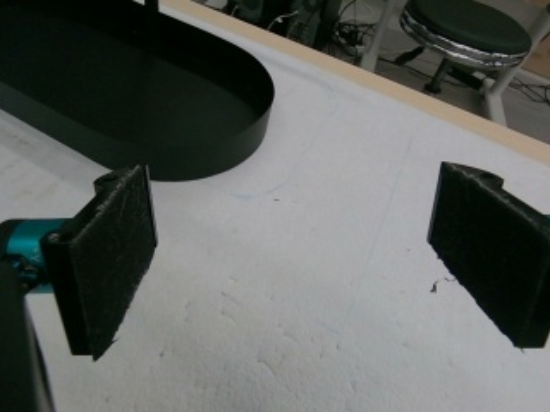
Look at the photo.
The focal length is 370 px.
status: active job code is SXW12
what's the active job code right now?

it's SXW12

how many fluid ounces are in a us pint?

there are 16 fluid ounces in a us pint.

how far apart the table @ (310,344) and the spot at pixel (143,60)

278 mm.

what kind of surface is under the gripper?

a white, slightly dented tabletop

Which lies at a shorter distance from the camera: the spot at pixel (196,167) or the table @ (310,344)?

The table @ (310,344).

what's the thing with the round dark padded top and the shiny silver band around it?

it looks like a stool.

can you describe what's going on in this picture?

two dark gripper fingers are held open over a bare patch of a pale work surface, with a black rounded tray-like object at the upper left. past the edge of the surface there's a stool and some cables on the floor.

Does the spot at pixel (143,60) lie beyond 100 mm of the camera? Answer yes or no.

Yes.

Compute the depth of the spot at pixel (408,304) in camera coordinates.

216 mm.

